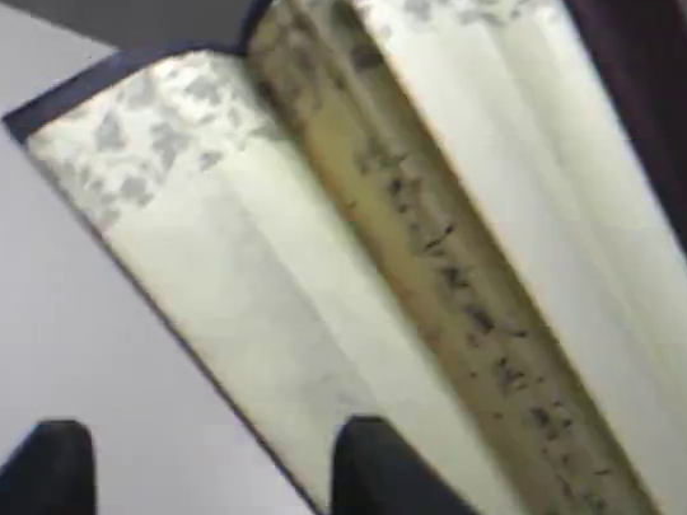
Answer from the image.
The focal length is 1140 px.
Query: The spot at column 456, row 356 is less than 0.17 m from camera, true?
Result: no
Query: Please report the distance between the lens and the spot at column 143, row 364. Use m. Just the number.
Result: 0.415
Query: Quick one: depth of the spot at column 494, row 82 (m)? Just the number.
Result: 0.233
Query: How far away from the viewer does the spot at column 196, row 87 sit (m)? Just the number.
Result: 0.217
